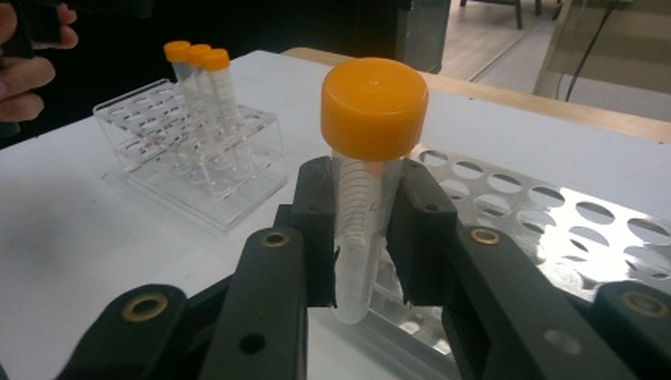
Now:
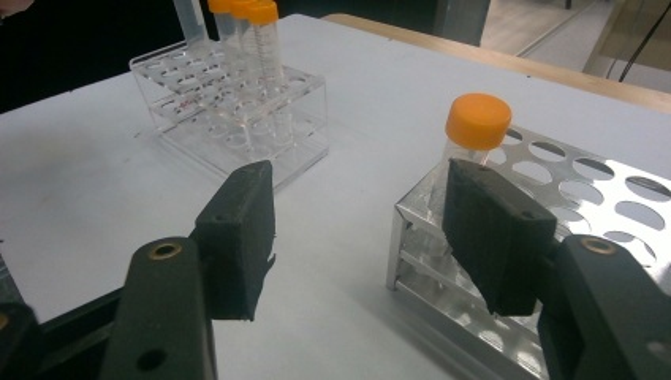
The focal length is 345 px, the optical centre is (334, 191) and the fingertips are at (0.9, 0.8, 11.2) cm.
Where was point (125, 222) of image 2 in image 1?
[95, 261]
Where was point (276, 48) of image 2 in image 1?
[230, 90]
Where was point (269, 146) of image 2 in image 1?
[230, 179]
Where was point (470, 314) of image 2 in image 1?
[419, 323]
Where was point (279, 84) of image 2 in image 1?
[235, 123]
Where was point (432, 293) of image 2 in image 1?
[383, 307]
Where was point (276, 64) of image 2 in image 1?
[231, 104]
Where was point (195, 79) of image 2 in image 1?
[157, 122]
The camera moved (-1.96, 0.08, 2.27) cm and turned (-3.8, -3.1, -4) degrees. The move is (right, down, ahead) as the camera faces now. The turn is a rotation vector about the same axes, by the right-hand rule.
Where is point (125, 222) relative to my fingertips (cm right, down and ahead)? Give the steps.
Same point in image 1: (95, 261)
Lens distortion: small
With the camera's turn undone = (95, 261) rotated by (3.8, 3.1, 4) degrees = (120, 220)
Parallax in x = 120 - 125 = -5 px, too small to triangulate
Depth by eye ≈ 25.6 cm
Right of the camera = (x - centre x) · depth / focal length = (125 - 334) · 25.6 / 345 = -15.5 cm
Down from the camera = (y - centre y) · depth / focal length = (222 - 191) · 25.6 / 345 = 2.3 cm
From the fingertips = (right, down, depth) - fingertips = (-15.5, 2.3, 25.6) - (0.9, 0.8, 11.2) = (-16.4, 1.5, 14.4) cm
Between the fingers? no
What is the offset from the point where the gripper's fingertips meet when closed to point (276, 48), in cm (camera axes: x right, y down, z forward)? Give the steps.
Same point in image 1: (230, 90)
Lens distortion: small
With the camera's turn undone = (230, 90) rotated by (3.8, 3.1, 4) degrees = (256, 60)
Parallax in x = 256 - 276 = -20 px
Pixels from centre = 256 - 334 = -78 px
Depth = (focal length · move right - pixels from centre · move ahead) / parallax = (345 · (-1.96) - (-78) · 2.27) / (-20) = (-676.2 - (-177.06)) / (-20) = -499.14 / (-20) = 25.0 cm
Right of the camera = (x - centre x) · depth / focal length = (276 - 334) · 25.0 / 345 = -4.2 cm
Down from the camera = (y - centre y) · depth / focal length = (48 - 191) · 25.0 / 345 = -10.4 cm
From the fingertips = (right, down, depth) - fingertips = (-4.2, -10.4, 25.0) - (0.9, 0.8, 11.2) = (-5.1, -11.2, 13.8) cm
Between the fingers? no
